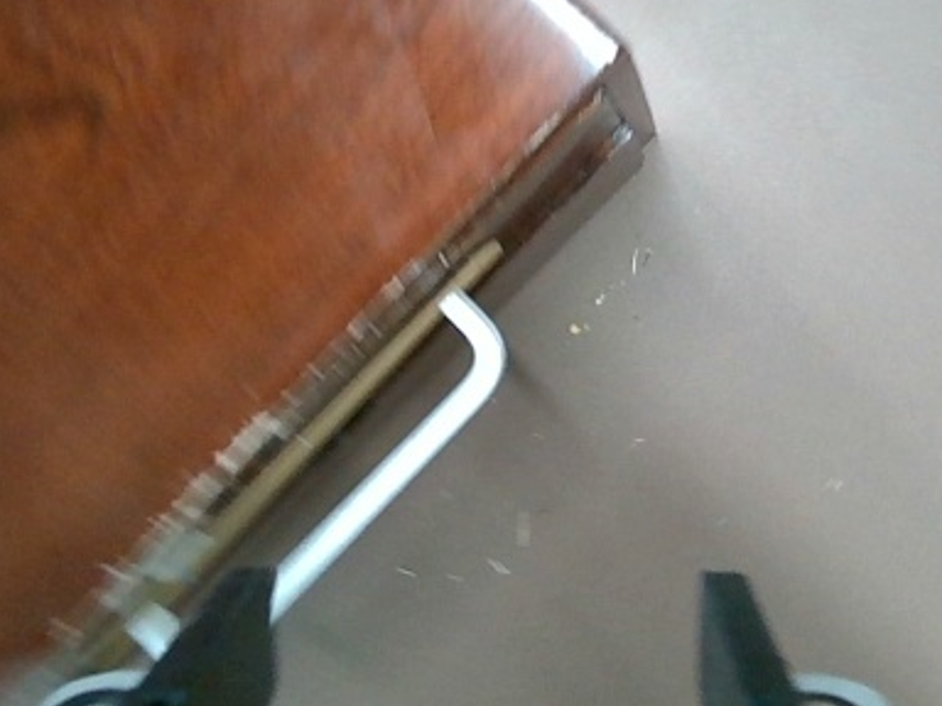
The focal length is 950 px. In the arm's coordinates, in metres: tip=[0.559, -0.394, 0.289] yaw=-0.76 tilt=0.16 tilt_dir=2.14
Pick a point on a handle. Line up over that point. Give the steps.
Handle: at (445, 422)
Where the gripper would land: (616, 347)
Offset right in the image ~ -0.053 m
Offset up in the image ~ -0.009 m
Image right, in the arm's axes = (cos(yaw), sin(yaw)) = (cos(-0.76), sin(-0.76)) = (0.725, -0.689)
Image up, in the arm's axes = (-sin(yaw), cos(yaw)) = (0.689, 0.725)
Move = offset right * image right + offset up * image up = -0.053 * (0.725, -0.689) + (-0.009) * (0.689, 0.725) = (-0.045, 0.030) m
Target = tip + move = (0.559, -0.394) + (-0.045, 0.030) = (0.514, -0.364) m
Length of the move = sqrt((-0.045)**2 + 0.030**2) = 0.054 m
Lined up already (within 0.02 m)? 0.054 >= 0.02, so no
